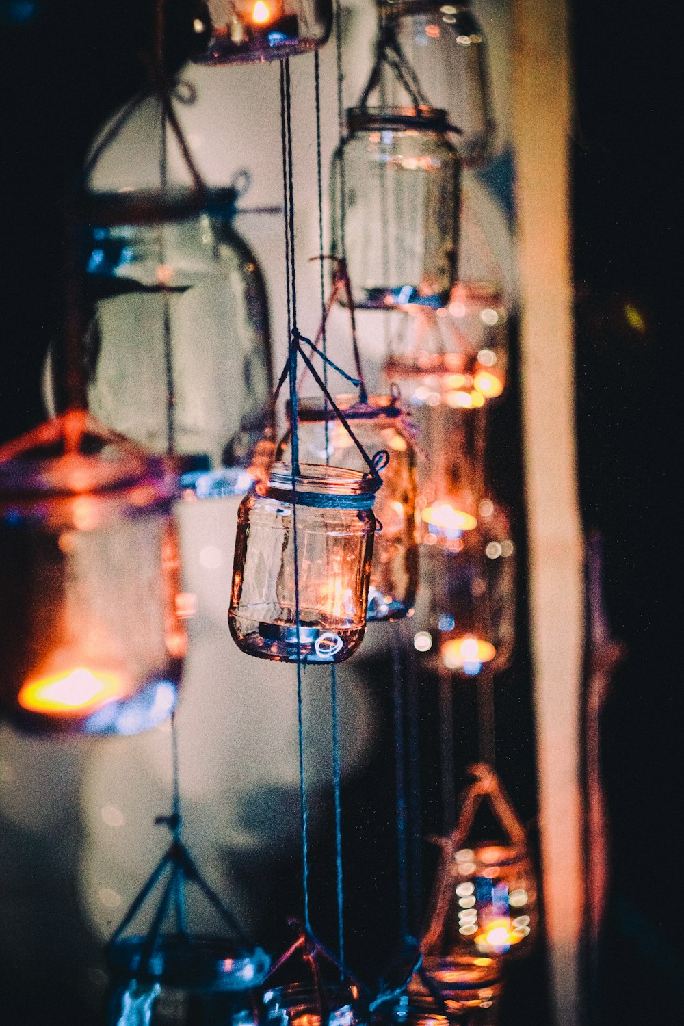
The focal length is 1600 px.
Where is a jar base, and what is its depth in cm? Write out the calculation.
Location: (287, 640)
Edges: (231, 633), (358, 646)
Span in the image = sqrt((358 - 231)^2 + (646 - 633)^2) = 128 px
True span ≈ 5.9 cm
Depth = focal length * true span / span in the image = 1600 * 5.9 / 128 = 73.8 cm
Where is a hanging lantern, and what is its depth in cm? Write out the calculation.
Location: (174, 305)
Edges: (127, 111), (244, 490)
Span in the image = sqrt((244 - 127)^2 + (490 - 111)^2) = 397 px
True span ≈ 21.3 cm
Depth = focal length * true span / span in the image = 1600 * 21.3 / 397 = 85.8 cm
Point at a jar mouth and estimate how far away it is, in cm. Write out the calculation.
Location: (191, 962)
Edges: (109, 954), (269, 968)
Span in the image = sqrt((269 - 109)^2 + (968 - 954)^2) = 161 px
True span ≈ 7.5 cm
Depth = focal length * true span / span in the image = 1600 * 7.5 / 161 = 74.5 cm
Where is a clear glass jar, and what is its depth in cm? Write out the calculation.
Location: (388, 498)
Edges: (341, 395), (411, 609)
Span in the image = sqrt((411 - 341)^2 + (609 - 395)^2) = 225 px
True span ≈ 12.0 cm
Depth = focal length * true span / span in the image = 1600 * 12.0 / 225 = 85.3 cm
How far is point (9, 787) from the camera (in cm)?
91.7
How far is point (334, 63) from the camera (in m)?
1.01
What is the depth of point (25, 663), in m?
0.80
